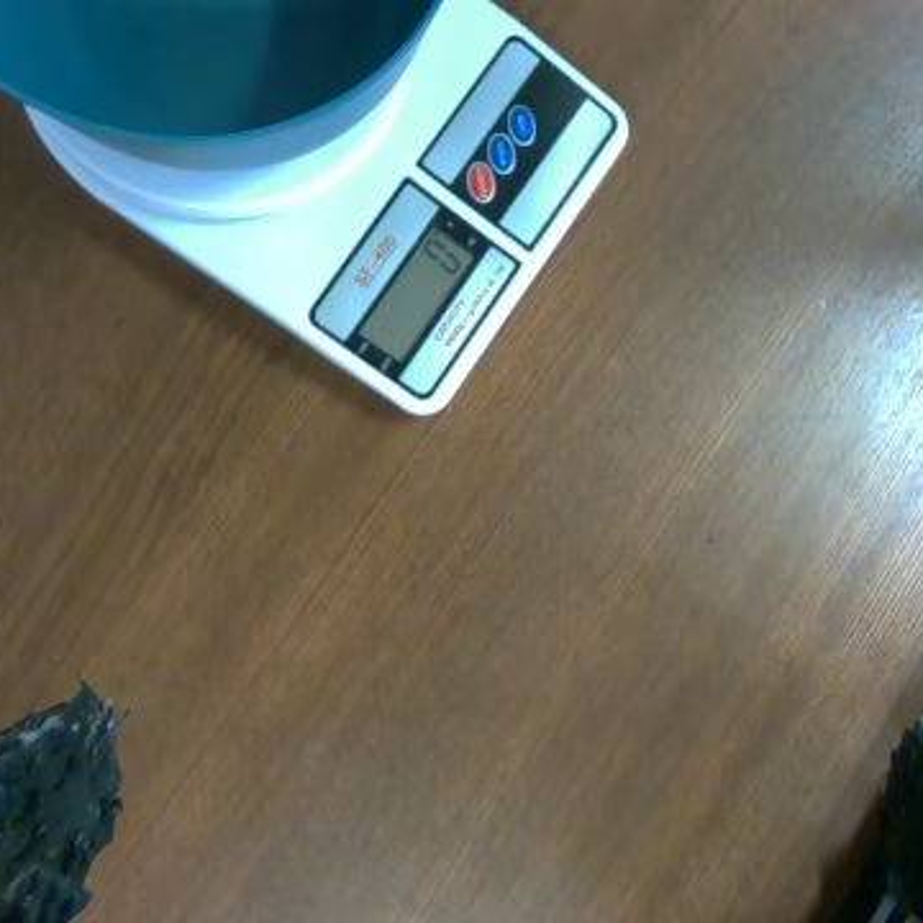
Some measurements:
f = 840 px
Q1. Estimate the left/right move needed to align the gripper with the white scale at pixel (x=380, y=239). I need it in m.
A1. Left by 0.052 m

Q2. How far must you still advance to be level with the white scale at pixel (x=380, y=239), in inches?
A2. 10.0 in

